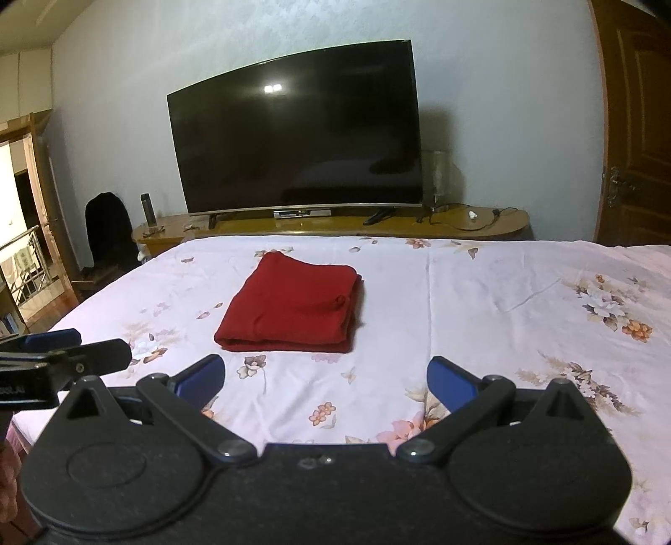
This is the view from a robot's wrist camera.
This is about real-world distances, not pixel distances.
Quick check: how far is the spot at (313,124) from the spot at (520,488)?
Estimated: 132.5 cm.
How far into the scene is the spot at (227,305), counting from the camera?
That's 61.5 cm.
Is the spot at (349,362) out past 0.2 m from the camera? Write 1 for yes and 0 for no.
1
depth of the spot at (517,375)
I'd say 36.7 cm.
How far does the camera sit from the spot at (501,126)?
The camera is 115.2 cm from the spot at (501,126).
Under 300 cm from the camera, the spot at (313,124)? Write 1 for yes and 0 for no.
1
